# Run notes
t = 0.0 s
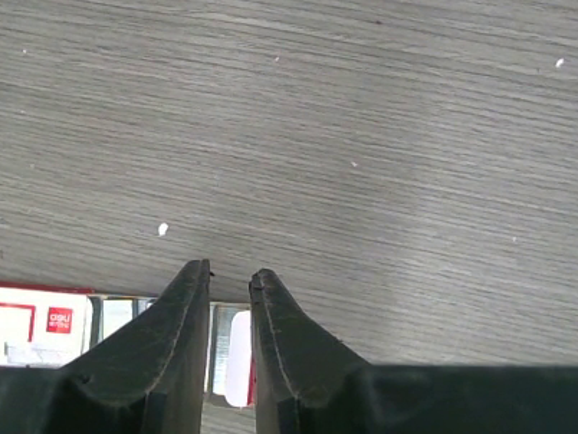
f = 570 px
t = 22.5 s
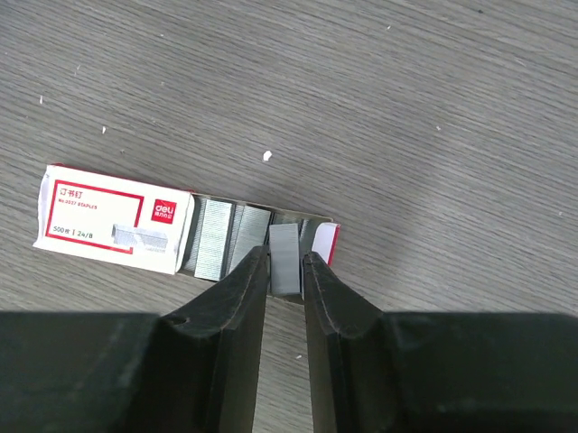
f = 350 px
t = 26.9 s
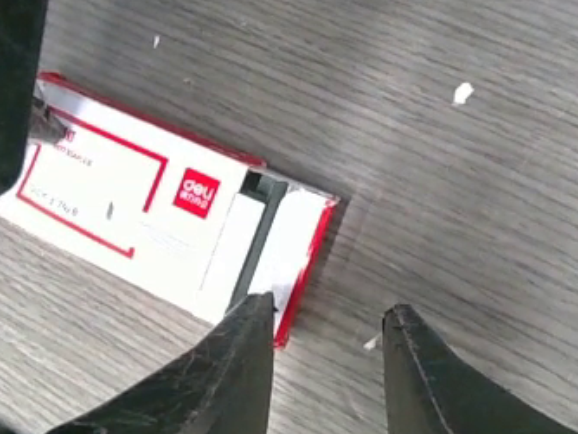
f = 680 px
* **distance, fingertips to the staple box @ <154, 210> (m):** 0.05
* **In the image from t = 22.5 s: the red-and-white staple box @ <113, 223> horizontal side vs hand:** left
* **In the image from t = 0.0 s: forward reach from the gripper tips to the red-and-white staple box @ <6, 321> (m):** 0.03
